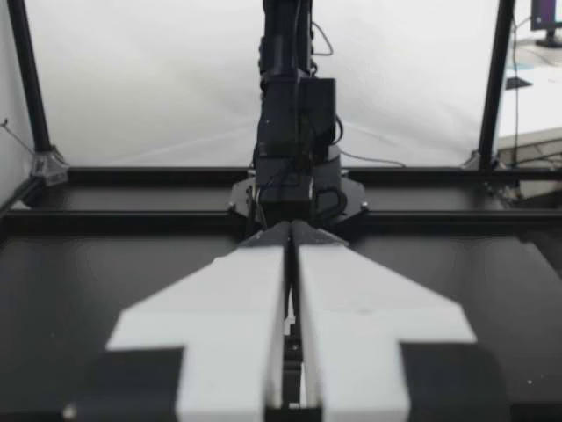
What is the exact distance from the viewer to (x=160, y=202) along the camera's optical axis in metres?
0.859

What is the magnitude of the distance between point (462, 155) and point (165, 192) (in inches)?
19.68

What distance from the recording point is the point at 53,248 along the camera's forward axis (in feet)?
2.425

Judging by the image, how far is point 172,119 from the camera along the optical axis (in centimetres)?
98.2

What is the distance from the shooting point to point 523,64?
5.483 feet

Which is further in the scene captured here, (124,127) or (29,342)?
(124,127)

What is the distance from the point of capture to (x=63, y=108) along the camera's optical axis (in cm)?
93.8

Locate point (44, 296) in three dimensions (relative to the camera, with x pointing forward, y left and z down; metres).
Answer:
(0.639, 0.290, 0.101)

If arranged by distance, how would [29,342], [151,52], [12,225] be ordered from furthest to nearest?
[151,52]
[12,225]
[29,342]

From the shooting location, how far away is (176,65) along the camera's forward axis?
3.086ft

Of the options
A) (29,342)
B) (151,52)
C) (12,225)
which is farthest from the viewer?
(151,52)

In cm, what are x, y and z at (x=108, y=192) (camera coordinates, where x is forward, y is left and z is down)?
(89.7, 30.4, -2.4)

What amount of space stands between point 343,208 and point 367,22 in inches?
12.51

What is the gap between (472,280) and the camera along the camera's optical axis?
25.98 inches

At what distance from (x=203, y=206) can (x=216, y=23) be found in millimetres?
306

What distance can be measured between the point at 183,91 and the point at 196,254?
1.188 feet

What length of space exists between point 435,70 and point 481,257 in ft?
1.137

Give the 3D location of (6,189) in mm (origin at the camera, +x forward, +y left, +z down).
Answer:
(849, 443, -28)

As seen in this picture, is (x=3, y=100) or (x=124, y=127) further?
(x=124, y=127)

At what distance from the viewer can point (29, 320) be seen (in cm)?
60.0

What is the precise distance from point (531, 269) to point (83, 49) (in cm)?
74.8

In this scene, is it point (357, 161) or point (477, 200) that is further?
point (357, 161)

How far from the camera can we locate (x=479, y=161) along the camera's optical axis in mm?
928
